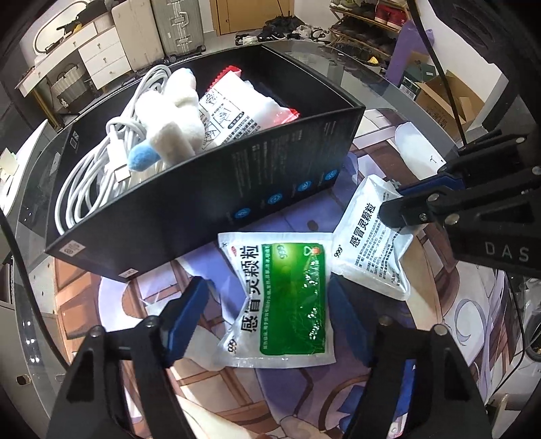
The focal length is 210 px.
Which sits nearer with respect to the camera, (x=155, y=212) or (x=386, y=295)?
(x=155, y=212)

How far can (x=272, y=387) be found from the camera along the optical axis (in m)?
0.10

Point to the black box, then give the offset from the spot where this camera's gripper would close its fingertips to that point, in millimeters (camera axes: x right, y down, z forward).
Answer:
(210,189), offset (-26, -50, -42)

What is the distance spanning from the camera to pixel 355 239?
0.420ft

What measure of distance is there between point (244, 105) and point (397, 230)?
0.412 feet

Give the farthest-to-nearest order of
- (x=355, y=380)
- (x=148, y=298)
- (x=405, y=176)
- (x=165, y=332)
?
1. (x=405, y=176)
2. (x=148, y=298)
3. (x=355, y=380)
4. (x=165, y=332)

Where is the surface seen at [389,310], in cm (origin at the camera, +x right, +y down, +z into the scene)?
(8.1, 5.8, 11.5)

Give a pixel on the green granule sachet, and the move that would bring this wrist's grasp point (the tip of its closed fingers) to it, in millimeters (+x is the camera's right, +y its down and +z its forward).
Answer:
(287, 301), offset (11, 8, -19)

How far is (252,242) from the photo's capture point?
120mm

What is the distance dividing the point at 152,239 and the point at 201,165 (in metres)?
0.05

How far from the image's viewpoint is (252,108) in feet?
0.32

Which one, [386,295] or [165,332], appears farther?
[386,295]

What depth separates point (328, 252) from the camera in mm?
127

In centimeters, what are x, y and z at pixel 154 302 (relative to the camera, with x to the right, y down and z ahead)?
(-7.6, 5.2, 11.6)

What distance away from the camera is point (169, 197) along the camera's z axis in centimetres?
7.9

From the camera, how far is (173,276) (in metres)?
0.12

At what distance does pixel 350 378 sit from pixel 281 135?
14.3cm

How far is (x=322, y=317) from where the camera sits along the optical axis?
11.0cm

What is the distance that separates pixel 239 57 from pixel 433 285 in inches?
9.46
